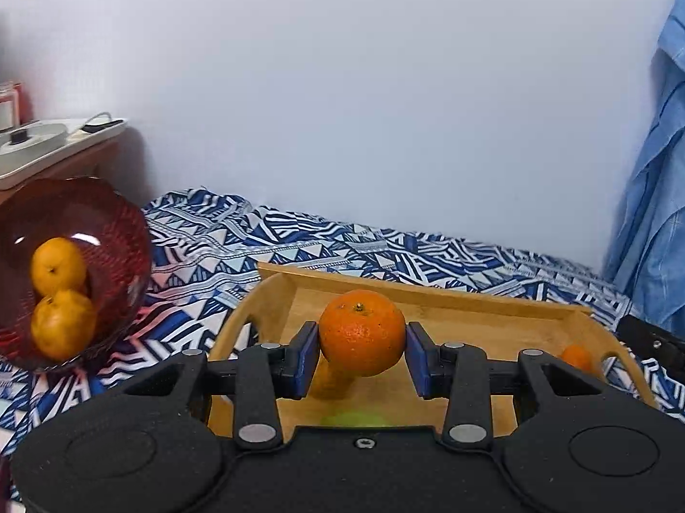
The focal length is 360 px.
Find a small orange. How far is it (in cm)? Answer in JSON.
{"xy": [362, 329], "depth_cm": 13.7}
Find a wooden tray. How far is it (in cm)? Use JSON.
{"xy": [290, 296], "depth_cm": 33.7}
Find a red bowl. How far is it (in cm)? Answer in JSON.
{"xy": [84, 211], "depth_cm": 29.7}
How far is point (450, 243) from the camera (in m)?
0.552
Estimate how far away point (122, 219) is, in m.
0.308
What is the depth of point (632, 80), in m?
0.465
